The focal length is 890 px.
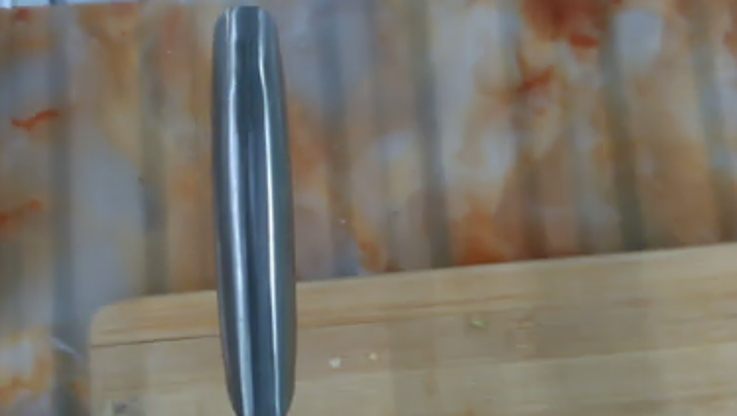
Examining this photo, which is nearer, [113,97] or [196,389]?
[196,389]

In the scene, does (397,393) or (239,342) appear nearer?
(239,342)

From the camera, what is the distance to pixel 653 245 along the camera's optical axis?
0.391 meters

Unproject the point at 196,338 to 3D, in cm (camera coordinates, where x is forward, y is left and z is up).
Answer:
(35.2, 6.9, -5.2)

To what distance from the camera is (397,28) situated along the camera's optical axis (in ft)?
1.315

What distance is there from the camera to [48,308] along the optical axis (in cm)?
36.6

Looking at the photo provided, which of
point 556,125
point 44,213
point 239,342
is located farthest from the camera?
point 556,125

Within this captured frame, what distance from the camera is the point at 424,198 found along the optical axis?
0.388 m

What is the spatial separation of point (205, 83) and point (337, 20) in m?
0.066

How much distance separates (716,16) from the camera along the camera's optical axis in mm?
412

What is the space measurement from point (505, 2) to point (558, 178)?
82 mm

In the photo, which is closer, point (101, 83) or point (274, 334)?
point (274, 334)

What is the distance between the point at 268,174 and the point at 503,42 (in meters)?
0.263

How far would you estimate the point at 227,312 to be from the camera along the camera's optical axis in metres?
0.160

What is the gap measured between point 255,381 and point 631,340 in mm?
242

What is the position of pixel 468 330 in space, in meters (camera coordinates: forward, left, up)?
(0.361, -0.039, -0.049)

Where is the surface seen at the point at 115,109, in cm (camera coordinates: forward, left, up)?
(38.4, 11.2, 4.4)

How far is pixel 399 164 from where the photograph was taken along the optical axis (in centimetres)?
39.0

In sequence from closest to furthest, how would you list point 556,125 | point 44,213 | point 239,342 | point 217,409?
point 239,342, point 217,409, point 44,213, point 556,125

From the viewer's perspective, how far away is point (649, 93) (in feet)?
1.324

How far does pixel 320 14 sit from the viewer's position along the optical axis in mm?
400

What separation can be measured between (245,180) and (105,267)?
23.2 centimetres

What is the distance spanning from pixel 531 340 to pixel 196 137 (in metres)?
0.164
